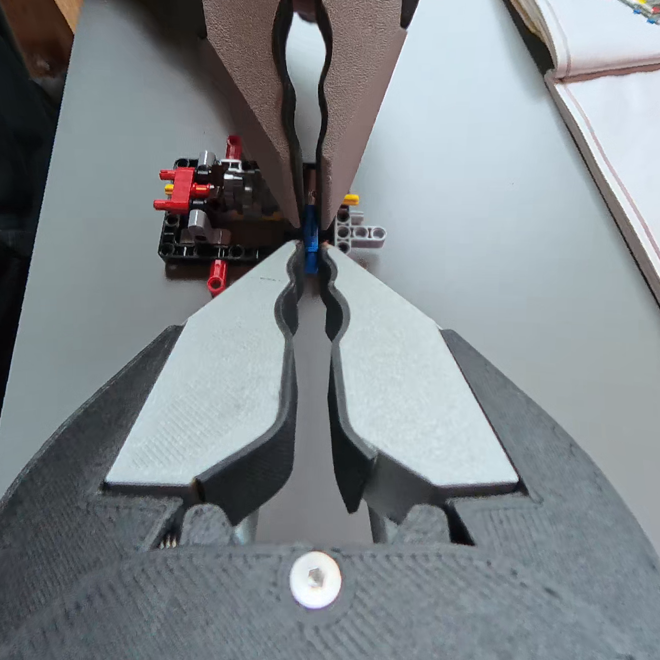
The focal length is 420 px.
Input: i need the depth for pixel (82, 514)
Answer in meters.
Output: 0.062 meters, roughly.
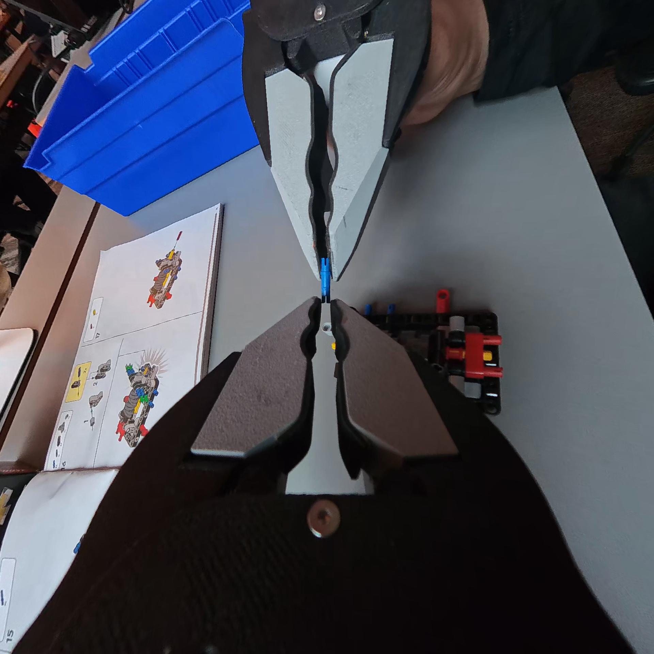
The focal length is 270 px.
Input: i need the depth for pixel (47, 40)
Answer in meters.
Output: 1.514 meters, roughly.
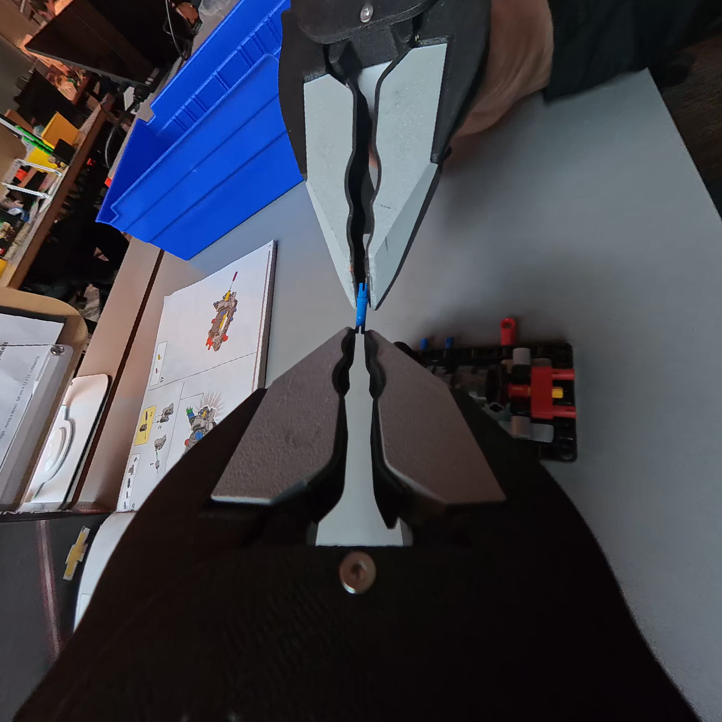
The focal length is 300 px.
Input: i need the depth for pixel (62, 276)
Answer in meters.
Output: 1.578 meters, roughly.
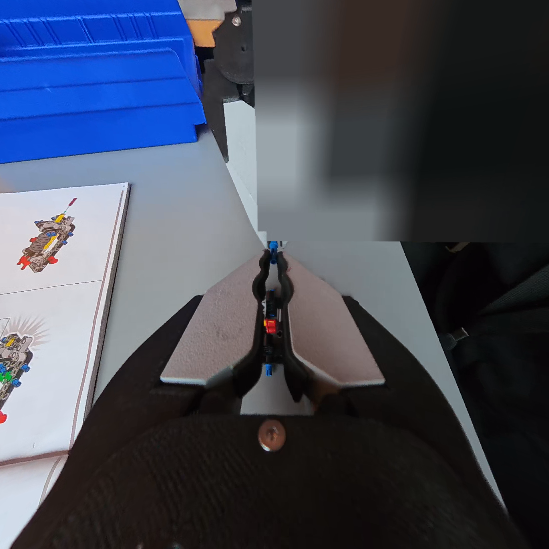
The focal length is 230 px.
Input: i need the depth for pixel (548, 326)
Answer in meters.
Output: 0.151 meters, roughly.
